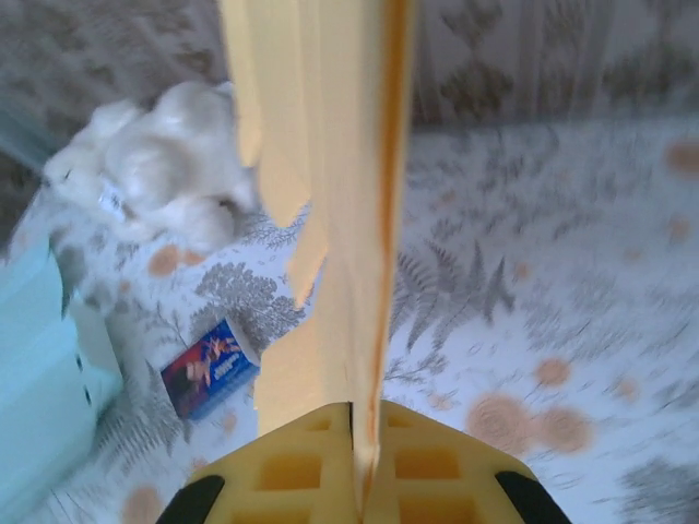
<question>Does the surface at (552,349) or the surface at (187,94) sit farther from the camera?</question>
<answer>the surface at (187,94)</answer>
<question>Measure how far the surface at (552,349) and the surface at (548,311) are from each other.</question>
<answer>1.2 inches</answer>
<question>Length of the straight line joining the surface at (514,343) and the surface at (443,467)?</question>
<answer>10.7 inches</answer>
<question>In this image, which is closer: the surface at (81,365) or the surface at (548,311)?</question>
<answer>the surface at (548,311)</answer>
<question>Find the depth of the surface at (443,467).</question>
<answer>2.8 inches</answer>
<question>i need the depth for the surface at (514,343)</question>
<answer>12.5 inches</answer>
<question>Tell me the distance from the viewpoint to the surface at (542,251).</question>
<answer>13.5 inches</answer>
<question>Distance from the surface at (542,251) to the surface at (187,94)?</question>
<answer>12.9 inches</answer>
